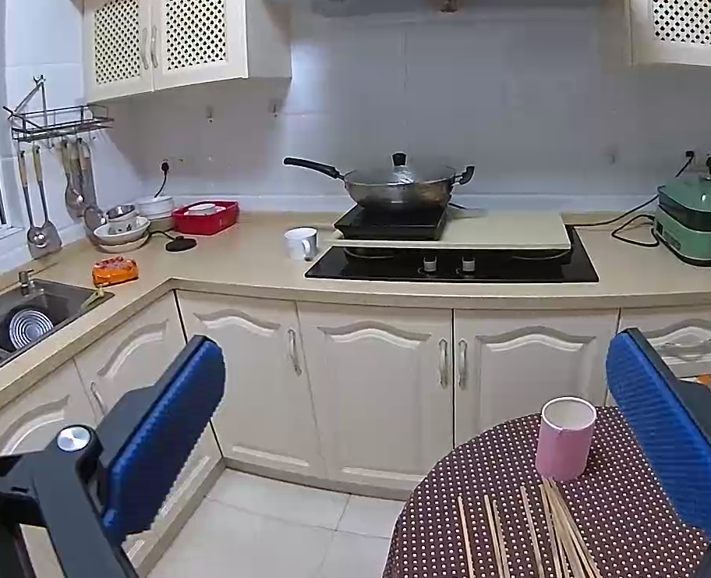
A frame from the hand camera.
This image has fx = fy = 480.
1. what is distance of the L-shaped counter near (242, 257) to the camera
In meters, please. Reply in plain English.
Approximately 1.4 m.
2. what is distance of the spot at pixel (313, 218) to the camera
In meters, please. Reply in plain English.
Approximately 1.7 m.
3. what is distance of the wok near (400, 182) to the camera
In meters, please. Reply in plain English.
Approximately 1.2 m.
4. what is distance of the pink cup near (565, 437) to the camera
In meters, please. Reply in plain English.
Approximately 0.6 m.
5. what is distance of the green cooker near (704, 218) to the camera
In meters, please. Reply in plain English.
Approximately 1.0 m.
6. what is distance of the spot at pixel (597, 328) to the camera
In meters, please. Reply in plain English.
Approximately 1.0 m.
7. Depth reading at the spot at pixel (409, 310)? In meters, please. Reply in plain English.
Somewhere near 1.1 m.
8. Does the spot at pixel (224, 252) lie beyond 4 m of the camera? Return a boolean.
false
